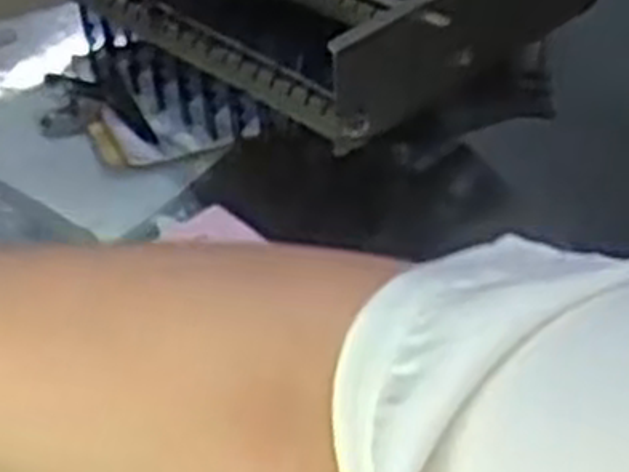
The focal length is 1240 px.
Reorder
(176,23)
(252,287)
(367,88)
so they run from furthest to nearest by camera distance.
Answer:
(176,23)
(367,88)
(252,287)

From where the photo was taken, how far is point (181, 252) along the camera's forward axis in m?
0.392

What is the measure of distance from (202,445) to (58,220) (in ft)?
1.121

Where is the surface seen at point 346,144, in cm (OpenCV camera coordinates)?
(1.5, -4.4, 59.3)

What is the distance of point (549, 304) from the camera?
1.011 ft

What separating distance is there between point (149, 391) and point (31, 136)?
1.338 feet

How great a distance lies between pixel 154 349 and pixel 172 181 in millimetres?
339

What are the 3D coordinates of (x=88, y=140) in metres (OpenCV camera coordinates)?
(-0.136, -0.057, 0.738)

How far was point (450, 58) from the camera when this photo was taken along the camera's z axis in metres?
0.631

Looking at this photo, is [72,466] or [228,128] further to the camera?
[228,128]

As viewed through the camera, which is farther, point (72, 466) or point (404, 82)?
point (404, 82)

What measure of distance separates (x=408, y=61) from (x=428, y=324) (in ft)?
1.018

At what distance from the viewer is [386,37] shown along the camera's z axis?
587 mm

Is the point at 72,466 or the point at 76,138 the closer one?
the point at 72,466

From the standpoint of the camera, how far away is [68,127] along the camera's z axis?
0.749 m

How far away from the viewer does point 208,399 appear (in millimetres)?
366

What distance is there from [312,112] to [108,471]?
0.271m

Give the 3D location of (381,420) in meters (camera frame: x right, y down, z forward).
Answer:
(0.016, 0.045, 0.312)

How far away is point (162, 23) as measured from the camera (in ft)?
2.208

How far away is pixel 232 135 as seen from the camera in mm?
720

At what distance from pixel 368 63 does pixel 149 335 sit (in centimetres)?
25.5

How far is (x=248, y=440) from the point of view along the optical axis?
1.196 feet

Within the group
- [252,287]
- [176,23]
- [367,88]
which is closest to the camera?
[252,287]
